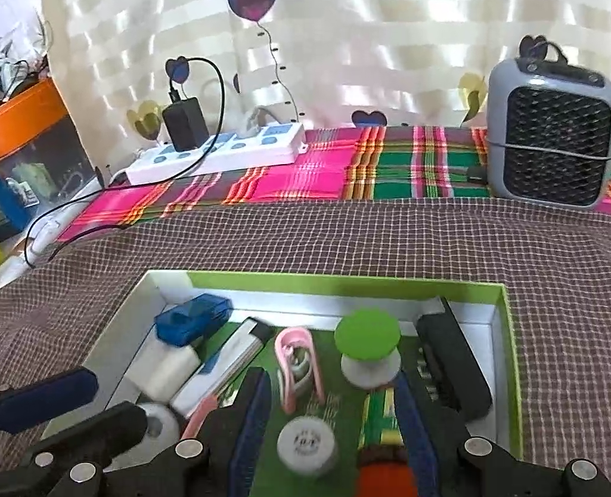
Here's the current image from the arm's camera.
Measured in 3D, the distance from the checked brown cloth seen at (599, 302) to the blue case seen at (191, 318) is 27.3 centimeters.
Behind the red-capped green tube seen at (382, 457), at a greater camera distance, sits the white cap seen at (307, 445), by 2.1 centimeters.
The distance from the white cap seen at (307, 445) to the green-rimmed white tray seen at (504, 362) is 10.3 centimeters.
